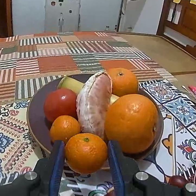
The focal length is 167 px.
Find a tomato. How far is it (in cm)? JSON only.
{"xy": [60, 104], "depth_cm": 20.1}
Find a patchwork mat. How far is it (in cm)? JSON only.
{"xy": [43, 63], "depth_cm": 77.9}
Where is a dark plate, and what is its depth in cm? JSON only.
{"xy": [35, 117], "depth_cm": 21.6}
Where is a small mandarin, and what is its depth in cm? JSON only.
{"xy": [86, 153], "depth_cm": 11.4}
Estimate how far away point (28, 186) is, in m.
0.07
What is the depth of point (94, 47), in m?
1.00
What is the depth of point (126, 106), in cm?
16.5
